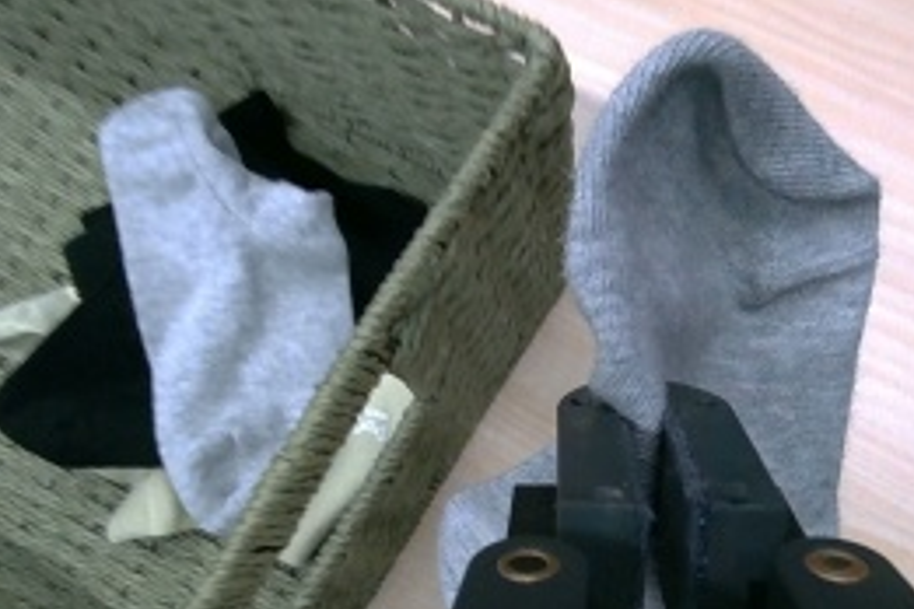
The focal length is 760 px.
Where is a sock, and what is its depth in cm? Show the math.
Pixel: (232, 243)
Edges: (137, 322), (344, 281)
Size in the image = √((344 − 137)² + (322 − 281)²) = 211 px
True size ≈ 6.9 cm
Depth = focal length × true size ÷ size in the image = 760 × 6.9 ÷ 211 = 24.9 cm
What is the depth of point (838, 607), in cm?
6.6
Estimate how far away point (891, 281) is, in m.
0.285
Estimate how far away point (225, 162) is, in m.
0.252
